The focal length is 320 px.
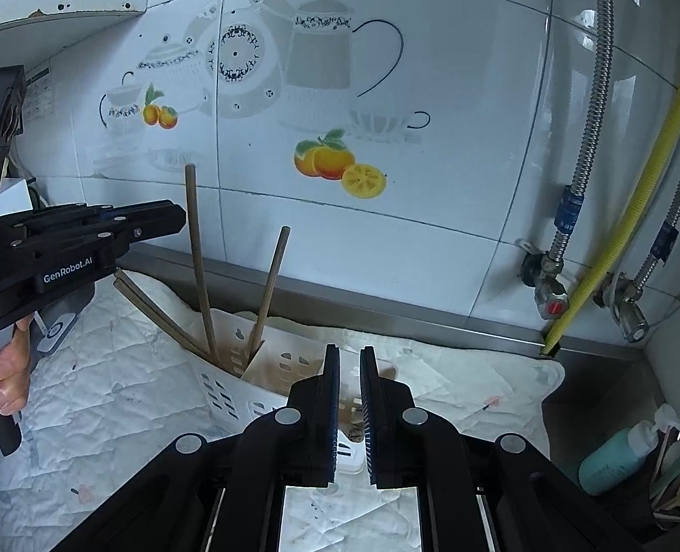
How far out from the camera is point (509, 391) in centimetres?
37.8

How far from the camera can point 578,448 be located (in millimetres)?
319

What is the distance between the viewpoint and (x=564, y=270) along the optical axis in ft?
1.00

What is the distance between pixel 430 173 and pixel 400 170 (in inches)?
1.16

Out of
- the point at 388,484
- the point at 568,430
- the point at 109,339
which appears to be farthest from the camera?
the point at 109,339

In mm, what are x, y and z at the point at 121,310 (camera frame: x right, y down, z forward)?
(-384, 61, 463)

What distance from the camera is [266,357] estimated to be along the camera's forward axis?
296mm

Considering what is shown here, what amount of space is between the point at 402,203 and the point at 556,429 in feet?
1.29

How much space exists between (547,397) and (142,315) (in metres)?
0.66

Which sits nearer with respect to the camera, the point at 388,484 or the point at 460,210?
the point at 388,484

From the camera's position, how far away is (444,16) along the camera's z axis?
20.4cm

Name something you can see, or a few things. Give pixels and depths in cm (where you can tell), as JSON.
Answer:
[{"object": "holder", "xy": [226, 389], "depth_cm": 26.6}, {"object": "teal bottle", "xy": [611, 461]}, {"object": "quilted cloth", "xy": [114, 389], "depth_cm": 34.3}, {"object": "yellow hose", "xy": [658, 141]}]

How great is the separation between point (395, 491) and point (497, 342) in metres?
0.21

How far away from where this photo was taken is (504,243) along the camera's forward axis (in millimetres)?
312

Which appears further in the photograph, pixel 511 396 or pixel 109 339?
pixel 109 339

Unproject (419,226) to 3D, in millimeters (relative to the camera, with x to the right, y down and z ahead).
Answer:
(84, -52, 329)

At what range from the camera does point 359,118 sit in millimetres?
281

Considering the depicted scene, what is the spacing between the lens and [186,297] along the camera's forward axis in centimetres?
43.9
